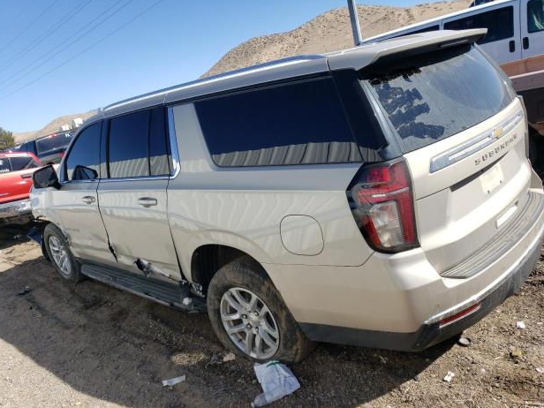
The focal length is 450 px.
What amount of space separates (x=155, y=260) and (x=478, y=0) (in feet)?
39.4

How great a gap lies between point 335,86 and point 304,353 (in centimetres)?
170

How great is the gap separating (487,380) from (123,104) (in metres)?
3.55

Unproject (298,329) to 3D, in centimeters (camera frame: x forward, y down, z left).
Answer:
(284, 80, -17)

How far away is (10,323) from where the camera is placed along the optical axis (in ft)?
16.4

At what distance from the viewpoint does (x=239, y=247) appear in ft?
9.38

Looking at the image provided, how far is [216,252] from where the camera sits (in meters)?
3.37

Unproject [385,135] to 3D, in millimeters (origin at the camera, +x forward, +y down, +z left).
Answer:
(2211, -340, -564)

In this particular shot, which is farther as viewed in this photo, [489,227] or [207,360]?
[207,360]

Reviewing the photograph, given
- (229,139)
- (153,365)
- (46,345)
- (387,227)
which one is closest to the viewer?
(387,227)

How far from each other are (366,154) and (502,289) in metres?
1.13

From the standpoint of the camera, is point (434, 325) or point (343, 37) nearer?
point (434, 325)

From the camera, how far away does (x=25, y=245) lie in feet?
28.8

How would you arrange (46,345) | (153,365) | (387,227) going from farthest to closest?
(46,345) → (153,365) → (387,227)

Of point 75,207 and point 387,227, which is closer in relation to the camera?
point 387,227

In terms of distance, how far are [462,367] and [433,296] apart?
2.78 ft

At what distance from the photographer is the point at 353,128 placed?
2286 mm

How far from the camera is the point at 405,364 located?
2.92 meters

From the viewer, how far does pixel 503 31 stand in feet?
29.1

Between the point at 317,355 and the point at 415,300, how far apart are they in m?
1.21

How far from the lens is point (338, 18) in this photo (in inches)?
3121

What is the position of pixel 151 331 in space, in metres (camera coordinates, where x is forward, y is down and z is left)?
(4.12, 1.18, 1.12)

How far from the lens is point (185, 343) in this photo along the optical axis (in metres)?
3.77
